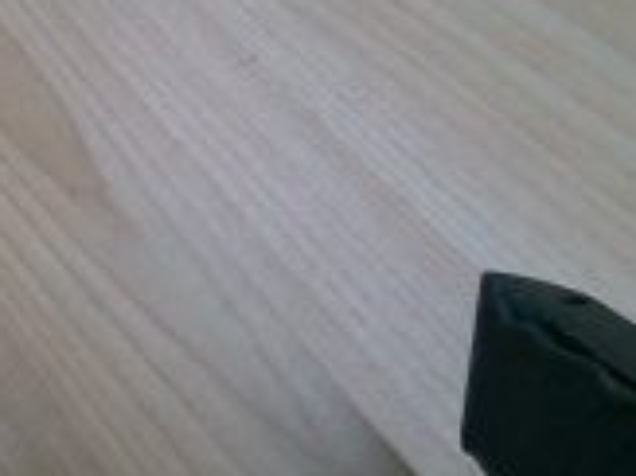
Operator: In this picture, how far from the camera is the spot at pixel (513,79), in cm?
Robot: I'd estimate 15.8 centimetres.
Operator: Distance of the spot at pixel (598,353) from the lens, in cm?
Robot: Maybe 8.1 centimetres.
Operator: If you measured straight from the spot at pixel (626,68) to the spot at pixel (513,79) with a ruler, what would you get, in cm?
Robot: Close to 2.0 centimetres.
Operator: Q: distance between the spot at pixel (306,411) and the spot at pixel (606,189), in cm?
Robot: Approximately 6.2 centimetres.
Operator: How far into the scene is the spot at pixel (598,458), counting from the camera, in cm?
Robot: 7.9 centimetres, roughly.
